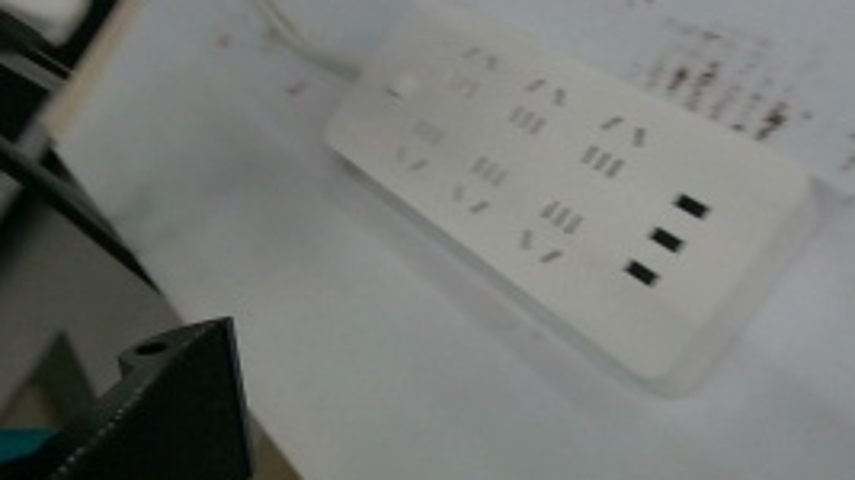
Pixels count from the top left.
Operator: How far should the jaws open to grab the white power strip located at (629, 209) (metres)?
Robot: Somewhere near 0.084 metres.
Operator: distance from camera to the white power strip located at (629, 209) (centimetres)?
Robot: Its depth is about 24.7 centimetres.
